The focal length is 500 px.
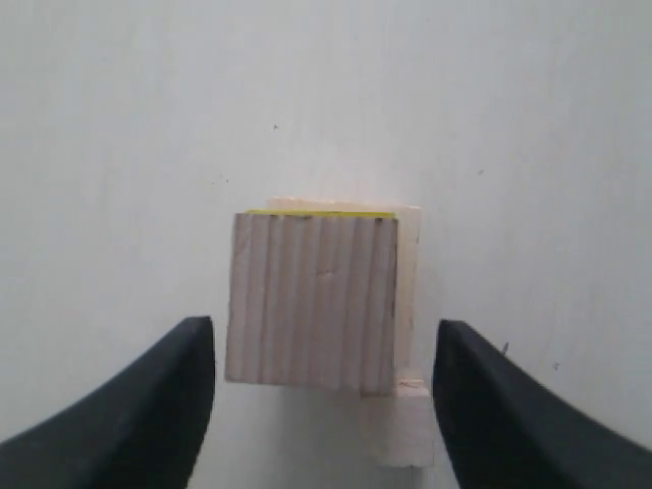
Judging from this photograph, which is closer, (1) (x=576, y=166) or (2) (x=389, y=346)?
(2) (x=389, y=346)

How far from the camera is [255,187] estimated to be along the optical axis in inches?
13.40

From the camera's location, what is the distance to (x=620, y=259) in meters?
0.318

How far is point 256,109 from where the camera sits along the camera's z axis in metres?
0.344

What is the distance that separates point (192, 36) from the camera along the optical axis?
1.151 ft

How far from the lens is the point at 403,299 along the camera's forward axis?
0.801 ft

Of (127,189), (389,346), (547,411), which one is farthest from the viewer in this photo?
(127,189)

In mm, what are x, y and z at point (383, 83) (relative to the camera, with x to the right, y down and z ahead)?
(40, -93, 338)

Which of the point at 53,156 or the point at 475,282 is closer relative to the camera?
the point at 475,282

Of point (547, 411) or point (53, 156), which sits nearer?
point (547, 411)

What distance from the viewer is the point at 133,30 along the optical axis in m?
0.355

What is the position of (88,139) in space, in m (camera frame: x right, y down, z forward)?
(-0.165, -0.058, 0.353)

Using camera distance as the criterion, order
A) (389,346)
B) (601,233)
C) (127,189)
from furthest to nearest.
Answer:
(127,189) → (601,233) → (389,346)

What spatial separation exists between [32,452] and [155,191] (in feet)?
0.976

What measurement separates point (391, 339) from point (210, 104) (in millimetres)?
254

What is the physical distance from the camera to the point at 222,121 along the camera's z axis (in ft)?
1.133

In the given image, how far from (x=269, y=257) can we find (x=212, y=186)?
20.8 centimetres

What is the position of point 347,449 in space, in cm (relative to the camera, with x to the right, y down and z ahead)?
(1.5, 14.6, 32.4)

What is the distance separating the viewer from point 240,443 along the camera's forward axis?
330 millimetres

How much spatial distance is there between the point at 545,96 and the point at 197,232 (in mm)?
247

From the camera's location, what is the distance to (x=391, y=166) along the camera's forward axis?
0.334 meters

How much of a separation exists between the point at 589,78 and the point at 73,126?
0.348m
